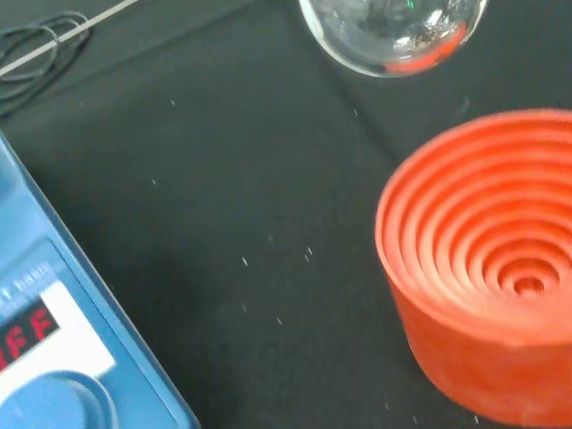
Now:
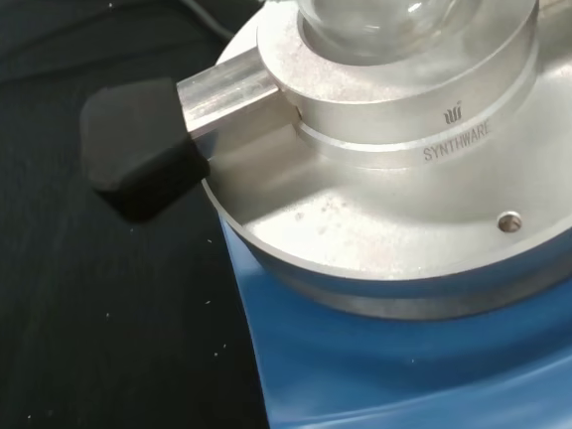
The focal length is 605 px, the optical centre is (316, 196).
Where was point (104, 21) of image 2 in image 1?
out of view
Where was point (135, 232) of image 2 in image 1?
out of view
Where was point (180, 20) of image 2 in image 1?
out of view
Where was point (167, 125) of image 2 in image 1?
out of view
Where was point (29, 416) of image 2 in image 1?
out of view
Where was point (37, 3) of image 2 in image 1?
out of view
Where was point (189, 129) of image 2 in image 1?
out of view
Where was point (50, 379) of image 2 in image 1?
out of view
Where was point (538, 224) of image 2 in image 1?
out of view
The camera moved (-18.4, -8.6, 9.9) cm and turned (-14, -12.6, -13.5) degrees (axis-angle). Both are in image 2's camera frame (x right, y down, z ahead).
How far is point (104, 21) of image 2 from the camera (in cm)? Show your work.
Same point in image 1: out of view, so can't triangulate
Depth by eye ≈ 42.9 cm
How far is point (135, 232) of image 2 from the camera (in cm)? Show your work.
Same point in image 1: out of view, so can't triangulate
Depth by eye ≈ 30.5 cm
